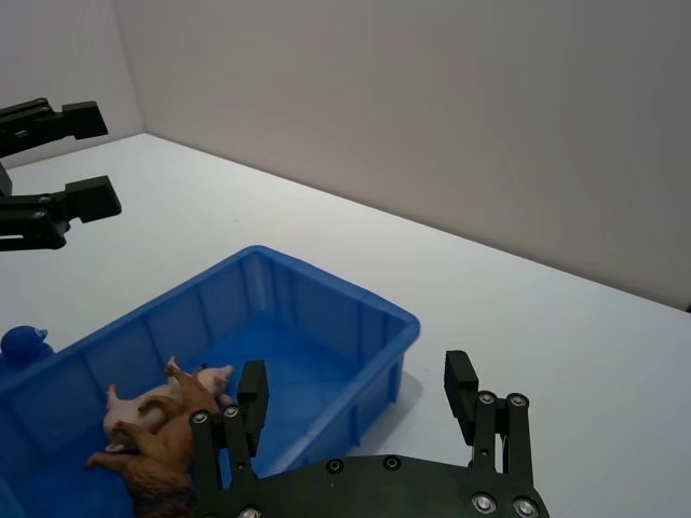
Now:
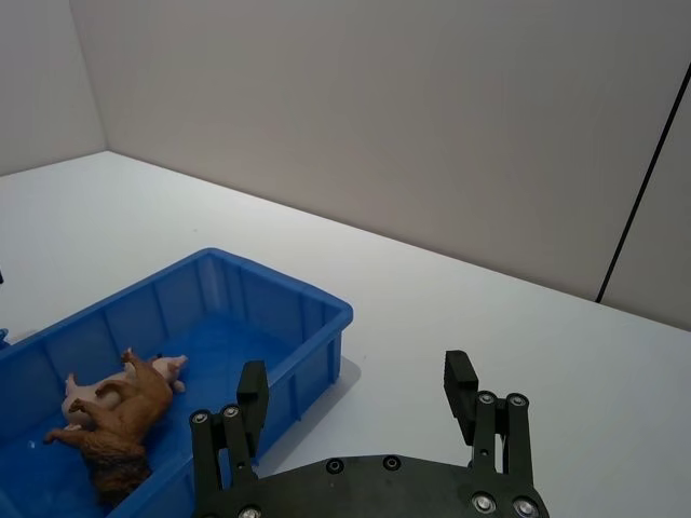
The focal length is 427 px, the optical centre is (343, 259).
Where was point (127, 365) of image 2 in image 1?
[171, 379]
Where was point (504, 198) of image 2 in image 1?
[585, 191]
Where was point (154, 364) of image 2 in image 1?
[199, 376]
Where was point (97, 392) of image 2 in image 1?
[140, 409]
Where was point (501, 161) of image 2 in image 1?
[584, 149]
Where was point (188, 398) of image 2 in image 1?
hidden
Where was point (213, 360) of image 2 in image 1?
hidden
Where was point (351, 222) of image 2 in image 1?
[403, 214]
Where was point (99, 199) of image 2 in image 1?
[139, 185]
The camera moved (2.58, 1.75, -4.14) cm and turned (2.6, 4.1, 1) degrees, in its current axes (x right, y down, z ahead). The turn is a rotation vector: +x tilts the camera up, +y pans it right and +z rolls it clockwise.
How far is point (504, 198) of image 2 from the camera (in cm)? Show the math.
In image 1: (585, 191)
Lens distortion: small
Without the rotation = (585, 191) rotated by (-2.6, -4.1, -1) degrees = (544, 209)
Shift in x = 544 − 504 = 40 px
Pixels from centre = 544 − 343 = 201 px
Depth = (focal length × move right − pixels from centre × move ahead) ÷ shift = (427 × 2.58 − 201 × (-4.14)) ÷ 40 = (1101.66 − (-832.14)) ÷ 40 = 1933.8 ÷ 40 = 48.3 cm
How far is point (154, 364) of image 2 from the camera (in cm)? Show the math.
In image 1: (199, 376)
Lens distortion: small
Without the rotation = (199, 376) rotated by (-2.6, -4.1, -1) degrees = (164, 404)
Shift in y = 404 − 364 = 40 px
Pixels from centre = 404 − 259 = 145 px
Depth = (focal length × move down − pixels from centre × move ahead) ÷ shift = (427 × 1.75 − 145 × (-4.14)) ÷ 40 = (747.25 − (-600.3)) ÷ 40 = 1347.55 ÷ 40 = 33.7 cm
